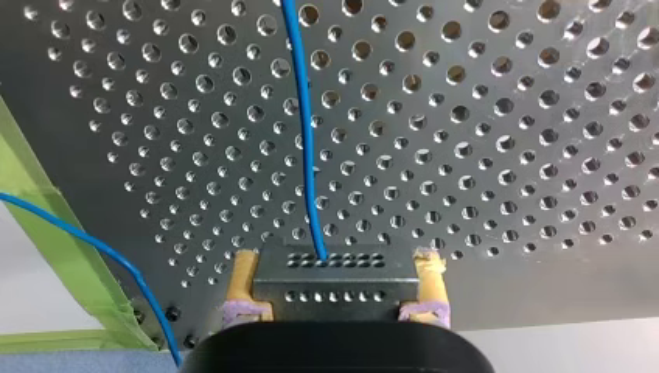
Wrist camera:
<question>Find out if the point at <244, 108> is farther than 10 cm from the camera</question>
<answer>yes</answer>
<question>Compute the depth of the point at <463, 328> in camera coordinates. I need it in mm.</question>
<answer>Maybe 311 mm.</answer>
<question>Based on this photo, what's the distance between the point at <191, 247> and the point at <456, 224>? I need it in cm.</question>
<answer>About 16 cm, straight-line.</answer>
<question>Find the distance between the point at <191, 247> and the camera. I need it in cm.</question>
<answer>It's about 30 cm away.</answer>
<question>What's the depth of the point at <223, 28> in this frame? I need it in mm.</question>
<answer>The point at <223, 28> sits about 219 mm away.</answer>
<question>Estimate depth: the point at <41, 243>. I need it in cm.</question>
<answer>Roughly 31 cm.</answer>
